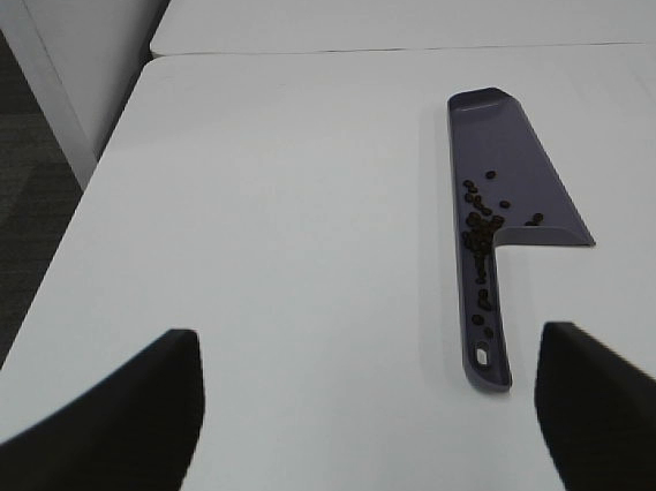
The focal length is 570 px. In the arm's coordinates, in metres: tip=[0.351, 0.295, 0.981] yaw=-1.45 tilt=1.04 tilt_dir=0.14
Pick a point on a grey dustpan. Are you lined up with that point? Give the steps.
Grey dustpan: pixel (507, 176)
Where the gripper would land, going straight down: below the image
Gap right in the image ≈ 0.131 m
Gap up in the image ≈ 0.303 m
Image right, in the arm's axes = (cos(yaw), sin(yaw)) = (cos(-1.45), sin(-1.45)) = (0.121, -0.993)
Image up, in the arm's axes = (-sin(yaw), cos(yaw)) = (0.993, 0.121)
Move = gap right × image right + gap up × image up = 0.131 × (0.121, -0.993) + 0.303 × (0.993, 0.121) = (0.317, -0.093) m
Goal = tip + move = (0.351, 0.295) + (0.317, -0.093) = (0.668, 0.202) m
Length of the move = √(0.317² + (-0.093)²) = 0.330 m
Lined up (within 0.02 m)? 0.330 ≥ 0.02, so no
